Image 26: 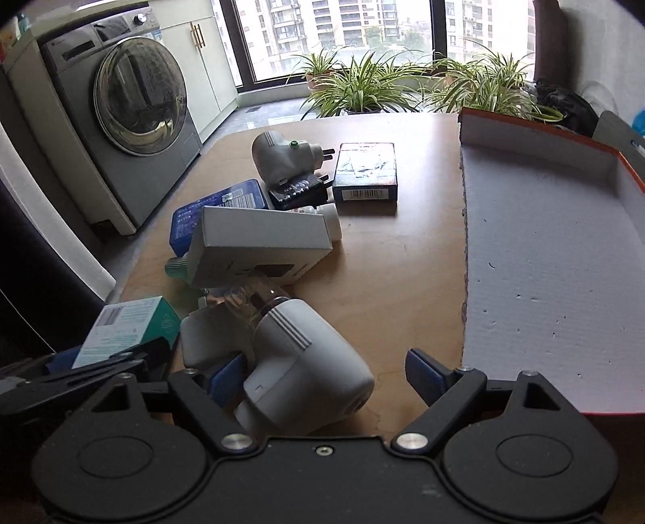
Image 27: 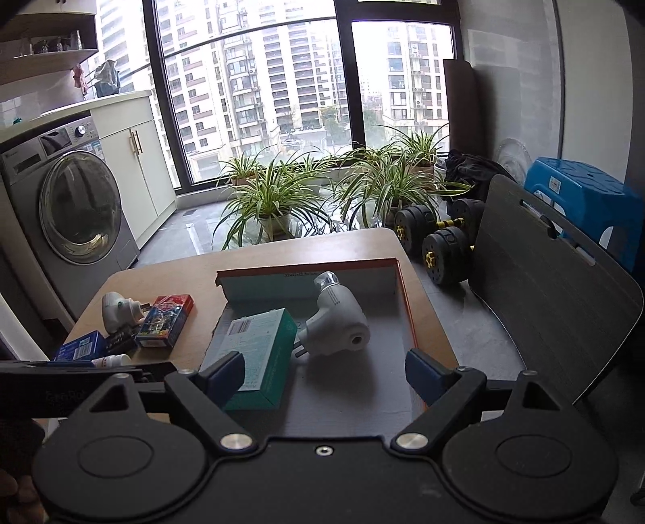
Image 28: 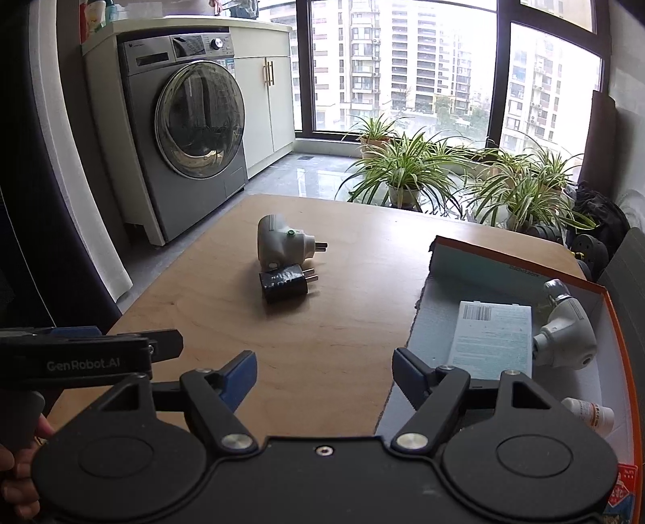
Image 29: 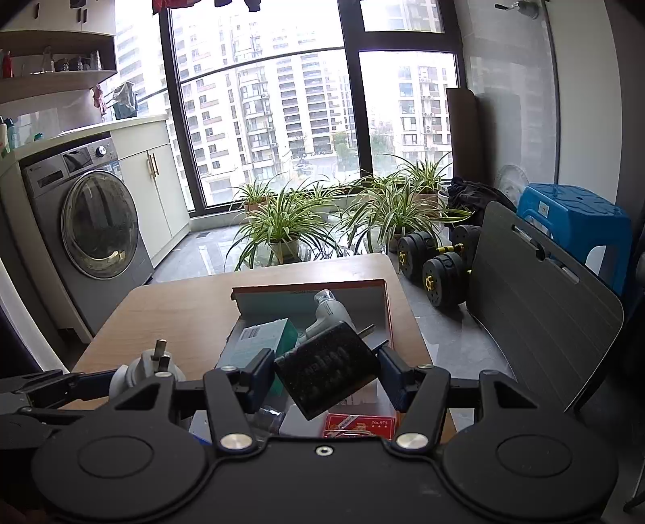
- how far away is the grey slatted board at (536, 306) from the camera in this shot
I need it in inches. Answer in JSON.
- {"value_in": 23.0}
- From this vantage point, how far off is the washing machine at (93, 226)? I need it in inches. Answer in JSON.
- {"value_in": 39.0}
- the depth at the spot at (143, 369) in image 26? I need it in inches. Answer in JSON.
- {"value_in": 4.8}
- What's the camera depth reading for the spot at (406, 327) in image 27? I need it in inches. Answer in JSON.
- {"value_in": 11.0}
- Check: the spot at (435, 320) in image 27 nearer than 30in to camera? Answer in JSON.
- {"value": true}
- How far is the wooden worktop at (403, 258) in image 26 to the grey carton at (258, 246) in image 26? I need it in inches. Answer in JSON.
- {"value_in": 4.6}
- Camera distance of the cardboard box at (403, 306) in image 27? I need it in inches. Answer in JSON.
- {"value_in": 11.6}
